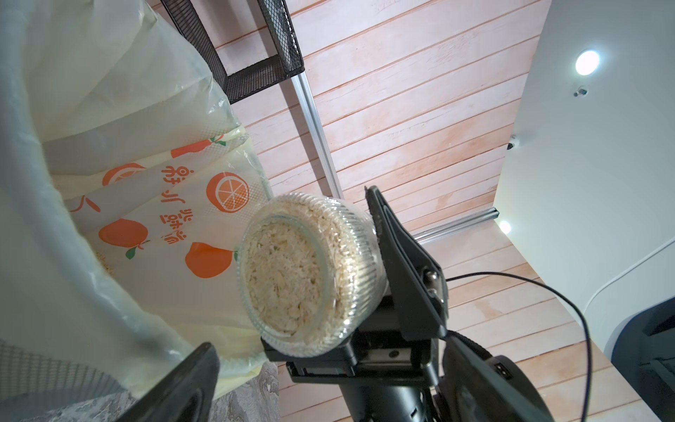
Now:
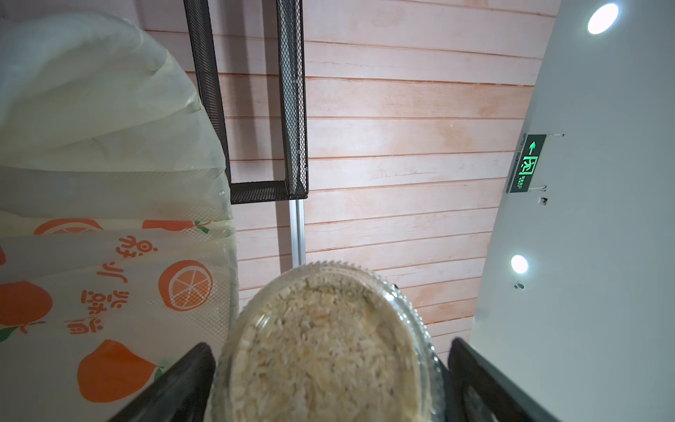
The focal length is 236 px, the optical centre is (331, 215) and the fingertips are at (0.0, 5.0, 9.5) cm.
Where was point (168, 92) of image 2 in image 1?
[117, 18]
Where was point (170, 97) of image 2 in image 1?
[122, 23]
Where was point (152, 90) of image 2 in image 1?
[103, 25]
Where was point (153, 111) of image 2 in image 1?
[118, 46]
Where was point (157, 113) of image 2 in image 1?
[122, 46]
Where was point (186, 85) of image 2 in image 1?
[128, 0]
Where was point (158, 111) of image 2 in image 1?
[122, 43]
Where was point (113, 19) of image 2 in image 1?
out of view
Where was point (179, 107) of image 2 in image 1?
[136, 29]
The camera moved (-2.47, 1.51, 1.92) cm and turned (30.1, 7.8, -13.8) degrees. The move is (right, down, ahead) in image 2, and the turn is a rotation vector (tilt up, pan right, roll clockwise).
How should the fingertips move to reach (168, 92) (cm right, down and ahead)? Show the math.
Match in image 1: (117, 18)
Lens distortion: small
With the camera's turn undone = (117, 18) rotated by (-30.1, -7.8, 13.8) degrees = (157, 127)
Disparity in y = 127 - 92 = 35 px
Pixels from centre = 127 - 215 = -88 px
Depth = (focal length * move down - pixels from centre * move ahead) / disparity = (236 * 1.51 - (-88) * 1.92) / 35 = (356.36 - (-168.96)) / 35 = 525.32 / 35 = 15.0 cm
Right of the camera: about -10.4 cm
Down from the camera: about -7.3 cm
Offset = (right, down, depth) - fingertips = (-10.4, -7.3, 15.0) - (0.0, 5.0, 9.5) = (-10.4, -12.3, 5.5) cm
Between the fingers? no
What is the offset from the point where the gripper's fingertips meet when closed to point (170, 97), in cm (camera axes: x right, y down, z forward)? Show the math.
Match in image 1: (122, 23)
Lens distortion: small
With the camera's turn undone = (122, 23) rotated by (-30.1, -7.8, 13.8) degrees = (159, 131)
Disparity in y = 131 - 97 = 34 px
Pixels from centre = 131 - 215 = -84 px
Depth = (focal length * move down - pixels from centre * move ahead) / disparity = (236 * 1.51 - (-84) * 1.92) / 34 = (356.36 - (-161.28)) / 34 = 517.64 / 34 = 15.2 cm
Right of the camera: about -10.4 cm
Down from the camera: about -7.1 cm
Offset = (right, down, depth) - fingertips = (-10.4, -7.1, 15.2) - (0.0, 5.0, 9.5) = (-10.4, -12.1, 5.7) cm
Between the fingers? no
